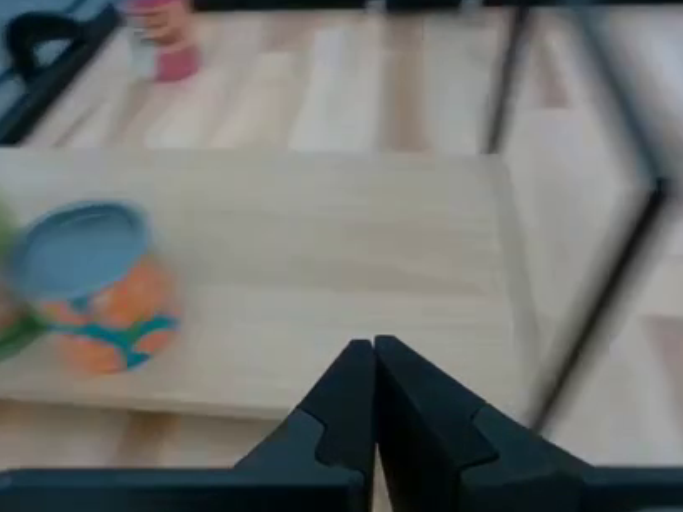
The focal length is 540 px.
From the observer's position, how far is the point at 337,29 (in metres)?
0.615

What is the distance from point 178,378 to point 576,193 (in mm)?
312

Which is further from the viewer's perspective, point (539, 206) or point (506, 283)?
point (539, 206)

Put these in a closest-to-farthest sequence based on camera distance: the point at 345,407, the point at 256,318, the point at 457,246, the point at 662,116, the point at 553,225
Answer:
the point at 345,407, the point at 256,318, the point at 457,246, the point at 553,225, the point at 662,116

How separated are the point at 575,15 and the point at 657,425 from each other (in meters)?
0.204

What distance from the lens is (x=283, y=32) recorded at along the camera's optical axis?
0.614 metres

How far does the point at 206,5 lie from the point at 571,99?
445 mm

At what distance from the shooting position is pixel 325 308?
0.285 meters

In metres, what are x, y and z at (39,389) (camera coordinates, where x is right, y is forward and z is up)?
(-0.149, 0.259, -0.066)

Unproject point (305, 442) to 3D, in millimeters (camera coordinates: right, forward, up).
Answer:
(-4, 63, -22)

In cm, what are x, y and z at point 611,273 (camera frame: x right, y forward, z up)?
(7.9, 16.2, -0.5)

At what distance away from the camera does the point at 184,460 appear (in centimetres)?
26.8

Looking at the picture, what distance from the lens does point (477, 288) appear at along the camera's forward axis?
0.950 ft

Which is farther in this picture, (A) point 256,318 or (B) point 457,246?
(B) point 457,246

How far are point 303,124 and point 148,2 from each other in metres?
0.190

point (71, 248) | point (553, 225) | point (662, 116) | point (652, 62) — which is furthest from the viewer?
point (652, 62)

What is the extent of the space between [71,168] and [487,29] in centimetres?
45.4

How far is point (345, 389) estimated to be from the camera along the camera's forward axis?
8.0 centimetres

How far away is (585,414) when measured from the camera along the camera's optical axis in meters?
0.283

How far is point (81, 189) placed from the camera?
362mm

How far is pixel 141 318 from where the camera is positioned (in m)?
0.249

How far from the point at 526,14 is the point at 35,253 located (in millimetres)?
278

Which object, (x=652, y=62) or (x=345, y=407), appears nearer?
(x=345, y=407)
